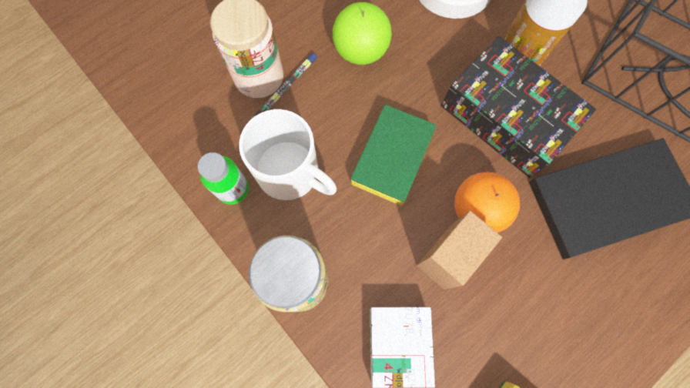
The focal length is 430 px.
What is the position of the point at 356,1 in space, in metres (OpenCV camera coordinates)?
(0.017, -0.283, 0.635)

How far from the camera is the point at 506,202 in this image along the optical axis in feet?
1.599

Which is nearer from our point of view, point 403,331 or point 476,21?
point 403,331

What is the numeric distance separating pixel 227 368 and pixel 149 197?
1.825ft

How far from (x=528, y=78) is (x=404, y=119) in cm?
15.9

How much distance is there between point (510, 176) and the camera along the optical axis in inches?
22.27

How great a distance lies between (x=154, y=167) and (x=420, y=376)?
113.2 centimetres

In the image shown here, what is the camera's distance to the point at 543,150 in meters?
0.513

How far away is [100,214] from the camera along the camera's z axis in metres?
1.300

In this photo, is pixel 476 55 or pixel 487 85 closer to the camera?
pixel 487 85

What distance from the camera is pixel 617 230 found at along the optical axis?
52.7 cm

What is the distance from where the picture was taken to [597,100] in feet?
1.951

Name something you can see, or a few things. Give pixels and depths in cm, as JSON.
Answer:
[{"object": "bottle", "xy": [222, 178], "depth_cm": 48.0}, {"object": "mug", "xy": [283, 154], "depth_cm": 56.8}, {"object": "jar", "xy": [247, 46], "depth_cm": 48.0}]

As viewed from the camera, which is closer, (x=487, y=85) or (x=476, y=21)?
(x=487, y=85)

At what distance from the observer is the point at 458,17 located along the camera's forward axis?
621 millimetres

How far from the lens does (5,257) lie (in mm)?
1265

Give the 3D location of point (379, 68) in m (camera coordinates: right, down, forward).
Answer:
(0.048, -0.175, 0.606)

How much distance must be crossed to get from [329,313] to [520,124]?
12.73 inches
